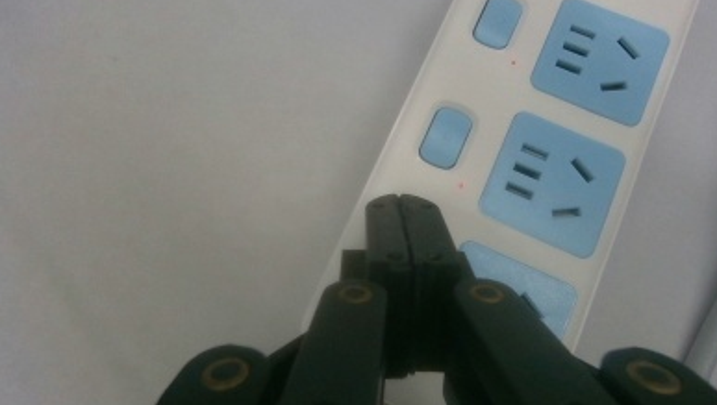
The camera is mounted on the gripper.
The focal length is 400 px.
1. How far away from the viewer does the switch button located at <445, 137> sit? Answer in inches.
Relative to the camera, the switch button located at <445, 137> sits at a depth of 4.6 in.
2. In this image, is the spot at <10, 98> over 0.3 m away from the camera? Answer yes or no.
No.
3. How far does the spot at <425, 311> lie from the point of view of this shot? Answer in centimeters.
The camera is separated from the spot at <425, 311> by 7.9 cm.
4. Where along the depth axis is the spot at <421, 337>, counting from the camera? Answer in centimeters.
From the lens, the spot at <421, 337> is about 8.1 cm away.
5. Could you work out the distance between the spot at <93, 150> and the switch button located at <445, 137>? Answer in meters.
The actual distance between the spot at <93, 150> and the switch button located at <445, 137> is close to 0.128 m.
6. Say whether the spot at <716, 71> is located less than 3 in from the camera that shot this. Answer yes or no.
No.
